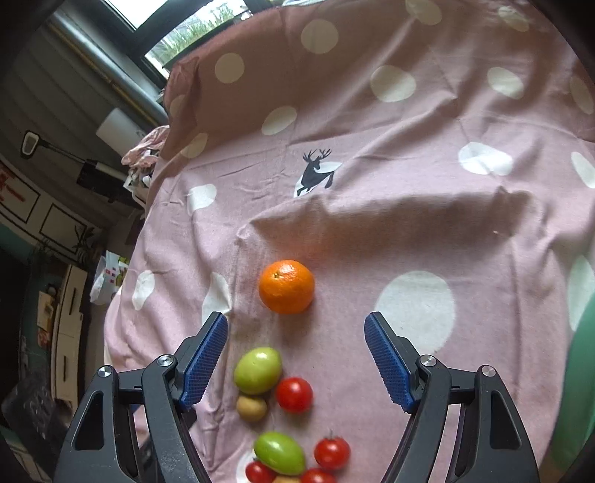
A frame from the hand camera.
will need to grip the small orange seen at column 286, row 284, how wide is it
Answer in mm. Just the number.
45
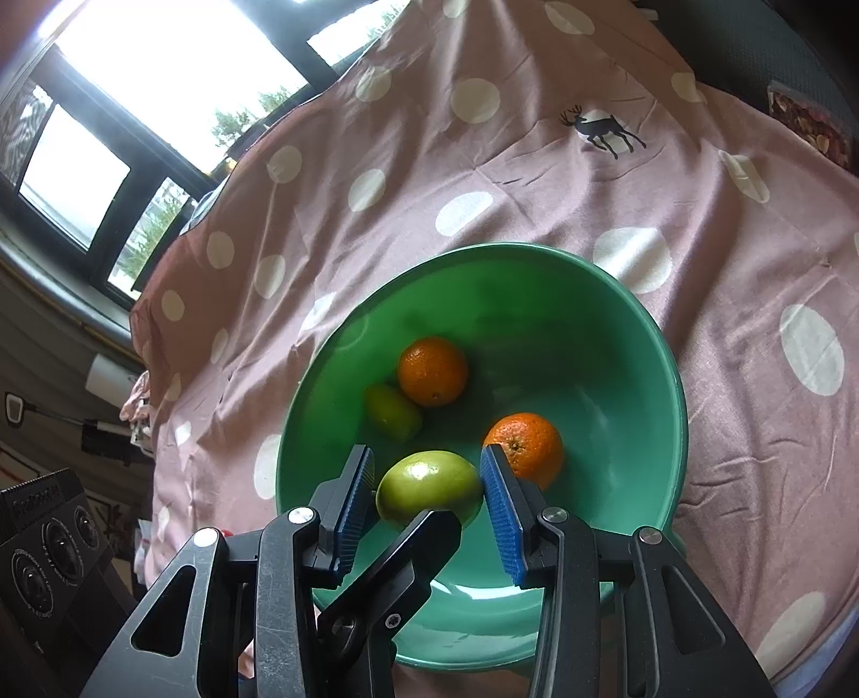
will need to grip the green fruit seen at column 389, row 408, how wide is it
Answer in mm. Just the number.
28
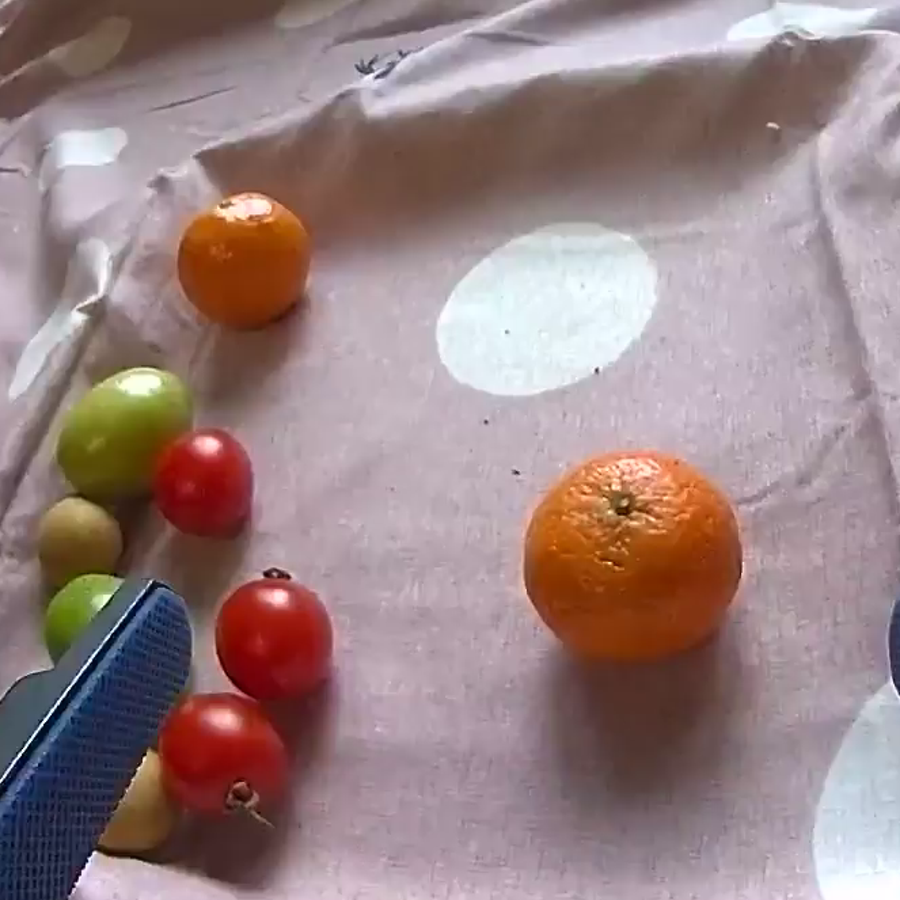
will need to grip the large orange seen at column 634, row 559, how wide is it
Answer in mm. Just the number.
41
